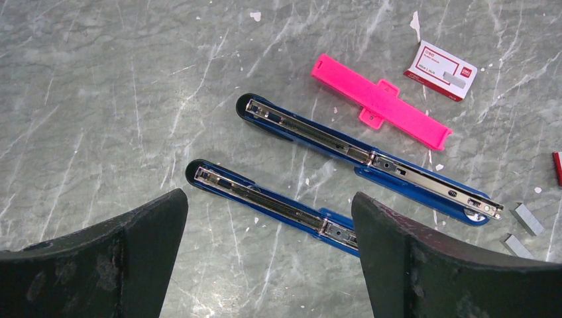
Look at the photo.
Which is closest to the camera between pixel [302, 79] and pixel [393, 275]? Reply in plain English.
It's pixel [393, 275].
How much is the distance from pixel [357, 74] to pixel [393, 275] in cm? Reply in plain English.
Straight line: 23.7cm.
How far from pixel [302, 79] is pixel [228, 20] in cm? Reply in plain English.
~10.5cm
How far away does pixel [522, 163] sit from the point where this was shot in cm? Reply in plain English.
31.1cm, roughly.
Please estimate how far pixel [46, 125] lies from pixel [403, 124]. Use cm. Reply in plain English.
Roughly 37.7cm in a straight line.
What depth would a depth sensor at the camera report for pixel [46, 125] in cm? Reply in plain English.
Pixel [46, 125] sits about 30.1cm away.
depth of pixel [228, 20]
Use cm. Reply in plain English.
The camera is 31.2cm from pixel [228, 20].
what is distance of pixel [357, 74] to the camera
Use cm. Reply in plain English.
29.0cm.
